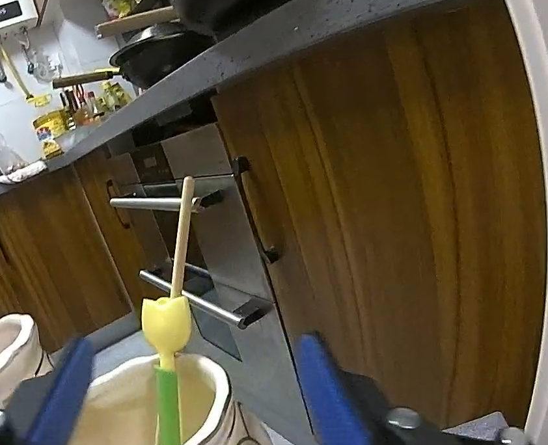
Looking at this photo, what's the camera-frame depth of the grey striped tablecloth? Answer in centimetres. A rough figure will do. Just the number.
not in frame
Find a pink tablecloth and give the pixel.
pink tablecloth not visible
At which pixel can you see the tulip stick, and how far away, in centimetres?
column 170, row 336, 16 centimetres
